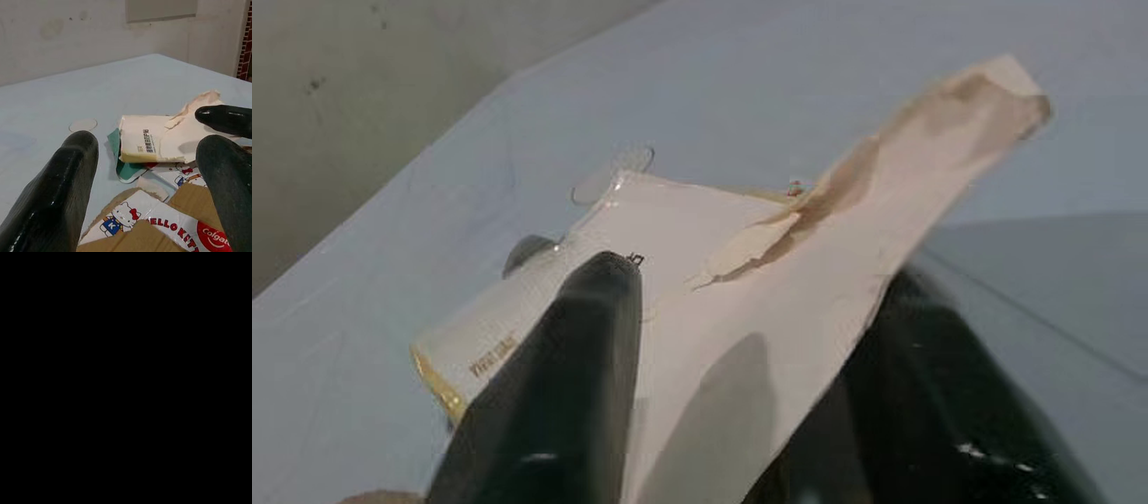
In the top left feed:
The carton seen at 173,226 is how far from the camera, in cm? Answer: 18.5
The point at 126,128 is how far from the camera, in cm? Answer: 29.3
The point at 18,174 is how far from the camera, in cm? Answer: 27.5
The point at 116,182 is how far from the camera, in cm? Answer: 24.4
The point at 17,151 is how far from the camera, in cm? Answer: 32.1
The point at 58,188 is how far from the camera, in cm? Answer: 6.1
